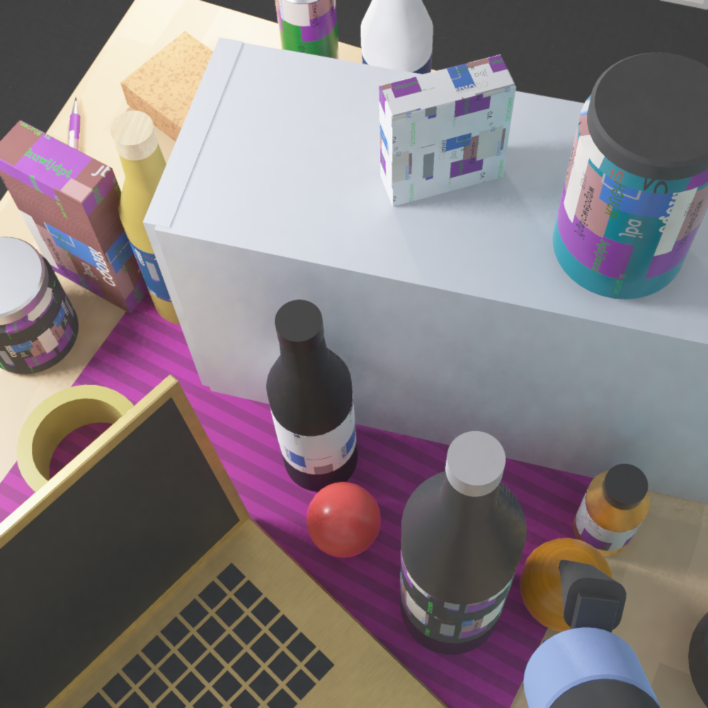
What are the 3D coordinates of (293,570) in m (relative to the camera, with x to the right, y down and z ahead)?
(-0.046, 0.165, 0.838)

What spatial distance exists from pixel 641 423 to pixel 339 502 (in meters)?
0.23

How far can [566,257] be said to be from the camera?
66.1 centimetres

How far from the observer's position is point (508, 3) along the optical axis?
194.4cm

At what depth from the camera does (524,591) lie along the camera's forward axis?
79.7 centimetres

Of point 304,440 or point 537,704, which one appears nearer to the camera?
point 537,704

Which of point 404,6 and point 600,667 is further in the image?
point 404,6

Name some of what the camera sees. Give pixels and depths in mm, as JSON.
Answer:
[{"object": "bottle", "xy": [460, 548], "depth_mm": 628}]

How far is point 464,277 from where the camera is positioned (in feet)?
2.23

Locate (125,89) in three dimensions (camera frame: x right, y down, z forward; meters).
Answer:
(-0.216, -0.250, 1.037)

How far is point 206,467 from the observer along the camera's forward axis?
0.77 m

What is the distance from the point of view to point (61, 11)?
1971 mm

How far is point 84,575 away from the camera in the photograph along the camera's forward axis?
2.406 ft

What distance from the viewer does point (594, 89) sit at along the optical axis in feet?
1.88

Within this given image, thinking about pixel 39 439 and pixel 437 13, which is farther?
pixel 437 13

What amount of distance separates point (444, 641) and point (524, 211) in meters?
0.31

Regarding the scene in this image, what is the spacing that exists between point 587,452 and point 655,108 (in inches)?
13.26

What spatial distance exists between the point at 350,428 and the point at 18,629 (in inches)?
10.49
